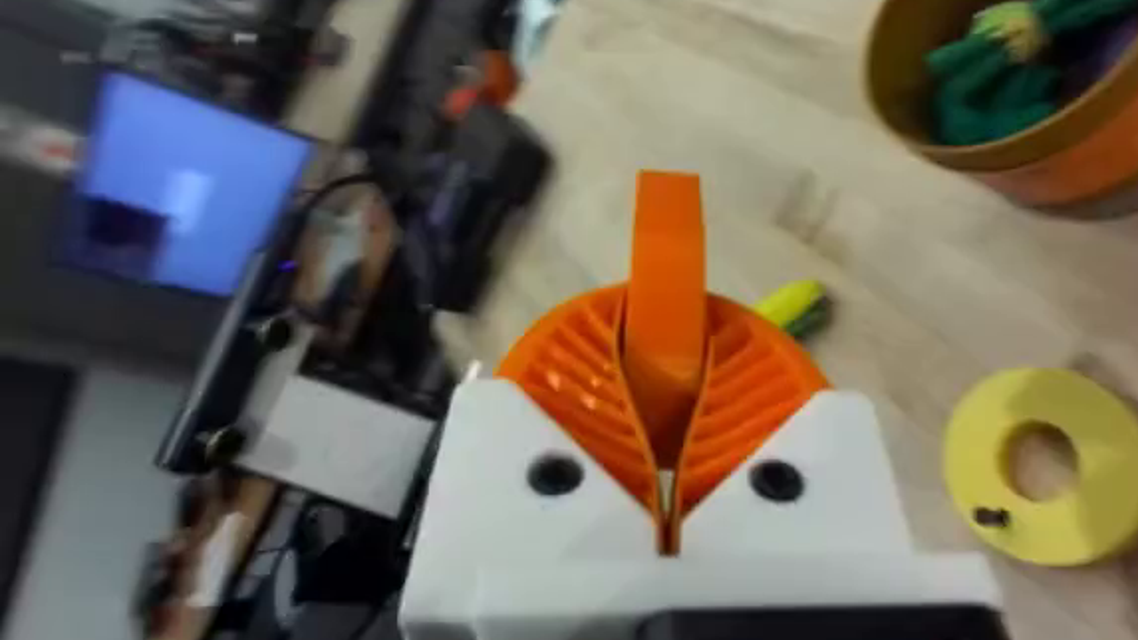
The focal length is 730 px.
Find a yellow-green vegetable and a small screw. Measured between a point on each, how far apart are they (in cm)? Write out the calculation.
Yellow-green vegetable: at (789, 307), depth ≈ 46.7 cm
Small screw: at (988, 517), depth ≈ 33.7 cm
Offset across the image ≈ 11.5 cm
Depth offset = 46.7 - 33.7 = 13.0 cm
Distance = sqrt(offset across the image^2 + depth offset^2) = sqrt(11.5^2 + 13.0^2) = 17.4 cm
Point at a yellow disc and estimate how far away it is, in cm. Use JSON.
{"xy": [1049, 460], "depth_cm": 34.0}
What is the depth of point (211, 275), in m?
1.804
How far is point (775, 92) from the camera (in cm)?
59.2
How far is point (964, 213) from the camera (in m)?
0.424
